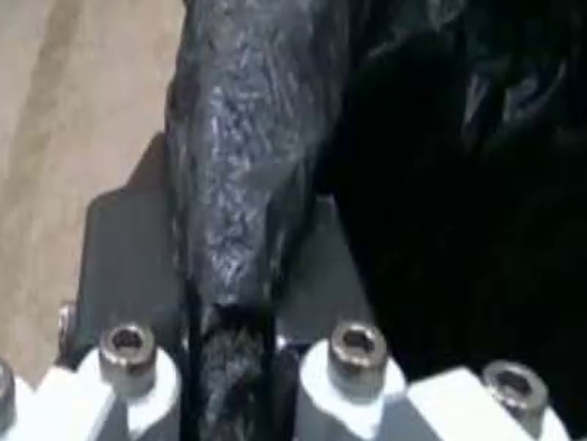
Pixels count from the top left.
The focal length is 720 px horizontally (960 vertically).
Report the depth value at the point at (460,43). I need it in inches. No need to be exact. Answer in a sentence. In this image, the depth of the point at (460,43) is roughly 7 inches.
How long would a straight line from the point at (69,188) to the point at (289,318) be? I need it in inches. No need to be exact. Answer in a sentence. The estimated distance from the point at (289,318) to the point at (69,188) is 23 inches.
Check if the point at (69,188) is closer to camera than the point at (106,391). No.
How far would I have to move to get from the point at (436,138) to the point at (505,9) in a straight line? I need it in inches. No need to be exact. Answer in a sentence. The point at (436,138) and the point at (505,9) sit about 1 inch from each other.
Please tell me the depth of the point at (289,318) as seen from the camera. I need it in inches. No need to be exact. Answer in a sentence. Measured from the camera, the point at (289,318) is 4 inches away.
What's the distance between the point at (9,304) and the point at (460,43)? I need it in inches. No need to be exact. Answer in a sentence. From the point at (9,304) to the point at (460,43) it is 19 inches.
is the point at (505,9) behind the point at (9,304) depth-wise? No.
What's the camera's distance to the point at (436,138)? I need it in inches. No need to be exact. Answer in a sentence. The z-distance from the camera to the point at (436,138) is 7 inches.
